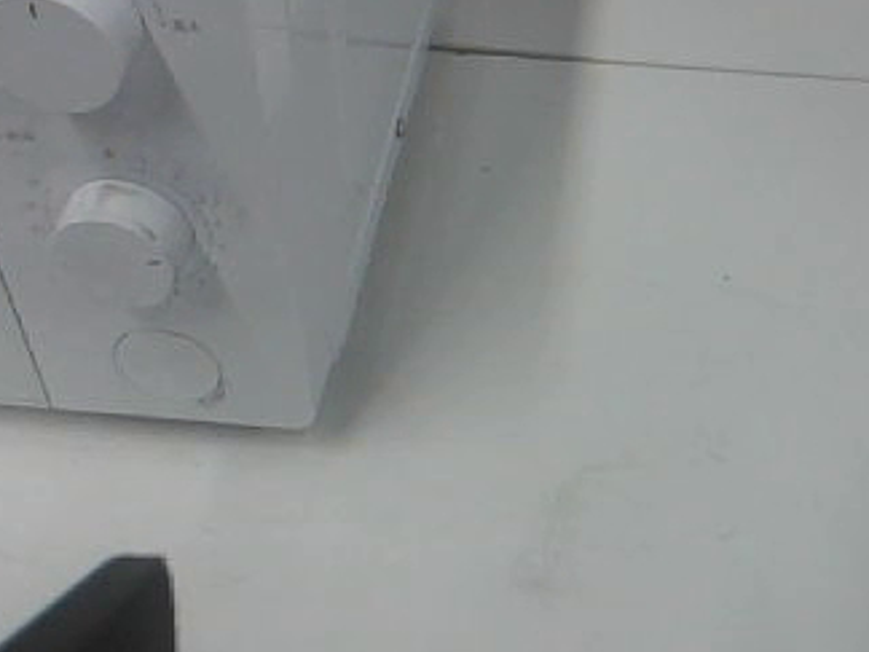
1. What gripper opening do I need for the dial located at (124, 242) (m)? Tell me briefly.
I'd put it at 0.04 metres.
2. Check which of the dial located at (124, 242) and the round button located at (60, 36) is farther from the camera. Tell me briefly.
Probably the dial.
